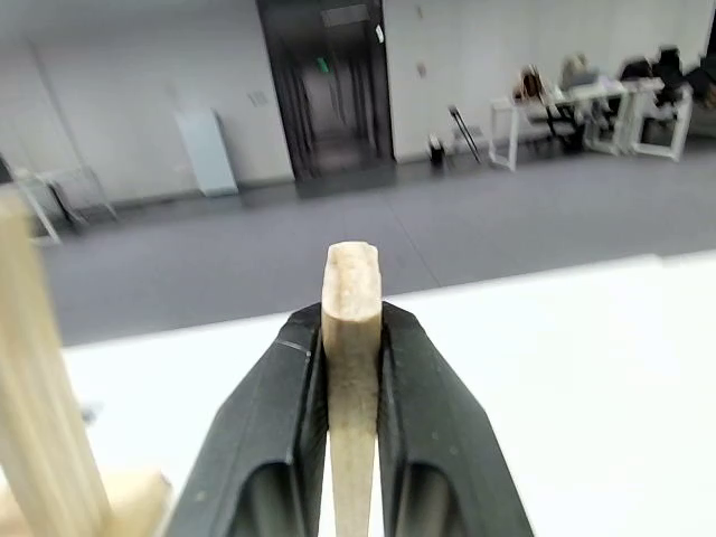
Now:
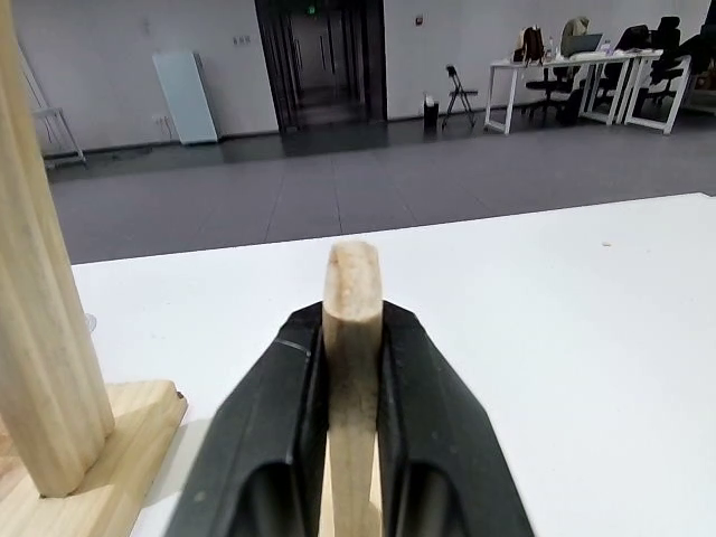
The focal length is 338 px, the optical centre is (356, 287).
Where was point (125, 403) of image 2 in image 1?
[124, 496]
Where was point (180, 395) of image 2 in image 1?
[168, 483]
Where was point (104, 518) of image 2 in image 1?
out of view
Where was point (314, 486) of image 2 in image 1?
on the gripper
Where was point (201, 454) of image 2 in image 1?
on the gripper
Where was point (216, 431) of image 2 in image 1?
on the gripper
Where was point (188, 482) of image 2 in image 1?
on the gripper
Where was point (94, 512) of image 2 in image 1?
out of view
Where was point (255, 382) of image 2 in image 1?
on the gripper
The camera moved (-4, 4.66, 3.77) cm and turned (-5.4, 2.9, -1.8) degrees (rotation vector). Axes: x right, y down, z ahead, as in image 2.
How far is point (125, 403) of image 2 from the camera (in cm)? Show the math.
In image 1: (124, 496)
Lens distortion: small
Without the rotation = (124, 496) rotated by (5.4, -2.9, 1.8) degrees = (105, 453)
Disparity in y = 453 - 403 = 50 px
Pixels from centre = 453 - 287 = 166 px
Depth = (focal length * move down - pixels from centre * move ahead) / disparity = (338 * 4.66 - 166 * 3.77) / 50 = (1575.08 - 625.82) / 50 = 949.26 / 50 = 19.0 cm
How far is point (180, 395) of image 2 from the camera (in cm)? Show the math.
In image 1: (168, 483)
Lens distortion: small
Without the rotation = (168, 483) rotated by (5.4, -2.9, 1.8) degrees = (149, 442)
Disparity in y = 442 - 395 = 47 px
Pixels from centre = 442 - 287 = 155 px
Depth = (focal length * move down - pixels from centre * move ahead) / disparity = (338 * 4.66 - 155 * 3.77) / 47 = (1575.08 - 584.35) / 47 = 990.73 / 47 = 21.1 cm
